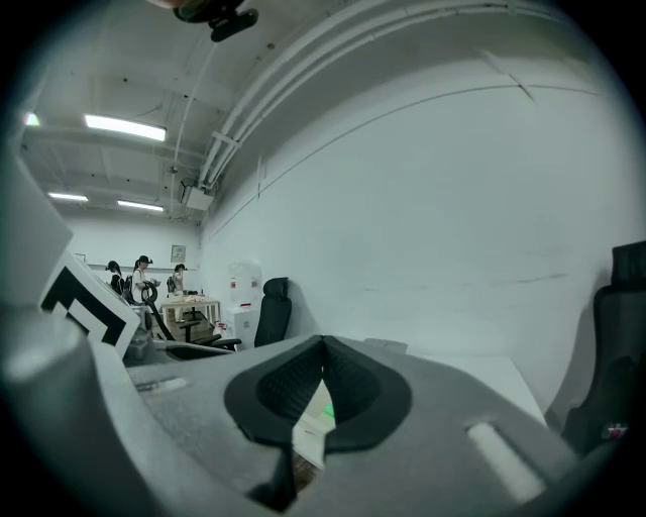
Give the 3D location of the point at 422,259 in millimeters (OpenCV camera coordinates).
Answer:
(452, 0, 639)

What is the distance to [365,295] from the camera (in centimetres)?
80.3

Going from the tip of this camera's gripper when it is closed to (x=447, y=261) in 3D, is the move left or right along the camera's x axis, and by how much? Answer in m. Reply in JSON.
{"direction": "right", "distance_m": 0.548}

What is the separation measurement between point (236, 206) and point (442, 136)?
254.7 cm

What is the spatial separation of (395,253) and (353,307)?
37.4cm

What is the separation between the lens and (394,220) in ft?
2.407

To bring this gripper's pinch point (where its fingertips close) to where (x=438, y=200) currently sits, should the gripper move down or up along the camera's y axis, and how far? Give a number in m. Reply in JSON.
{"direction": "up", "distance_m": 0.331}

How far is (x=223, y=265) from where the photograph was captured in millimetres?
2316

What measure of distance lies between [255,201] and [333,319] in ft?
5.265

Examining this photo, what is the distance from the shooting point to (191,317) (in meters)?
3.208

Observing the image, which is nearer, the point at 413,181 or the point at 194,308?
the point at 413,181

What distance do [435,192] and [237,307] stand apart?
1773 mm

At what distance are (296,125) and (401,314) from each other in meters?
2.015

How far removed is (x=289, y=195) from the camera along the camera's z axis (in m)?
1.285

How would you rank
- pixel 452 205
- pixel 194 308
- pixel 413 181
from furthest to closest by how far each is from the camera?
pixel 194 308
pixel 413 181
pixel 452 205

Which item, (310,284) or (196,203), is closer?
(310,284)

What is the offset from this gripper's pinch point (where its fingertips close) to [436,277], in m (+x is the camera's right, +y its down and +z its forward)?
(0.507, 0.029, 0.487)

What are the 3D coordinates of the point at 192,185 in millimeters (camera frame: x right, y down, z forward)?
(-2592, -1440, 2241)

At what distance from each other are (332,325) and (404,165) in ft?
3.396

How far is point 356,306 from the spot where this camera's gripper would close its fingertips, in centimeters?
77.6

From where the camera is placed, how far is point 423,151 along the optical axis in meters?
0.632

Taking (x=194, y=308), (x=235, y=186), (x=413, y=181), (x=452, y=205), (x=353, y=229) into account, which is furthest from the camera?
(x=194, y=308)

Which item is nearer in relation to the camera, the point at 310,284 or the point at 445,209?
the point at 445,209

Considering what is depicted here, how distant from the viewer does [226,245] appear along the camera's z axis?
2268 mm

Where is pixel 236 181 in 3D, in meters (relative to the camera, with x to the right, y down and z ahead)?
(-1.542, -1.358, 2.272)

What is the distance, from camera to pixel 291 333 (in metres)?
1.151

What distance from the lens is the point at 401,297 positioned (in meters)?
0.686
